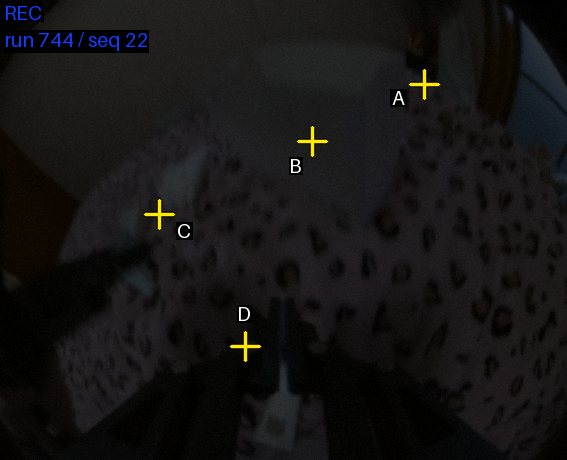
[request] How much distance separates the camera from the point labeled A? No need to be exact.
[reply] The distance from the camera to the point labeled A is 335 mm.
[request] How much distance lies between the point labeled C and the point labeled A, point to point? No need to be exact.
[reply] A string stretched from the point labeled C to the point labeled A would measure 673 mm.
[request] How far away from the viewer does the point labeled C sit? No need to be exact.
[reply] Measured from the camera, the point labeled C is 363 mm away.
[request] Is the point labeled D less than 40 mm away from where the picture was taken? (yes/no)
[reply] no
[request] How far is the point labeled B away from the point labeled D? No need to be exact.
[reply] A straight line from the point labeled B to the point labeled D would be 153 mm long.
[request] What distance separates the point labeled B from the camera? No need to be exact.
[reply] From the lens, the point labeled B is about 160 mm away.
